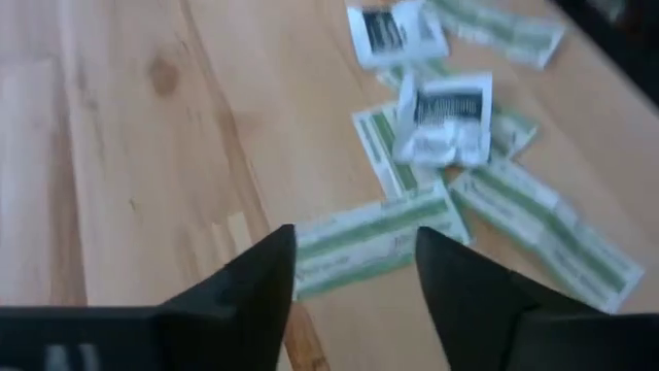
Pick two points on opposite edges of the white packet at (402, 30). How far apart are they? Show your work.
Actual size ≈ 5.8 cm
Edge pixels: (352, 39), (440, 24)
Size in the image = √((440 - 352)² + (39 - 24)²) = 89 px
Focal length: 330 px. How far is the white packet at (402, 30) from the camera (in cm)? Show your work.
Distance from the camera = focal length × actual size / size in the image = 330 × 5.8 / 89 = 21.5 cm
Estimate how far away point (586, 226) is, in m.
0.16
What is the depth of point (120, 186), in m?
0.19
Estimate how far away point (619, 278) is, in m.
0.15
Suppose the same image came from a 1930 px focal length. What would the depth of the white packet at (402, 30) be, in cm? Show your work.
Distance from the camera = focal length × actual size / size in the image = 1930 × 5.8 / 89 = 125.8 cm
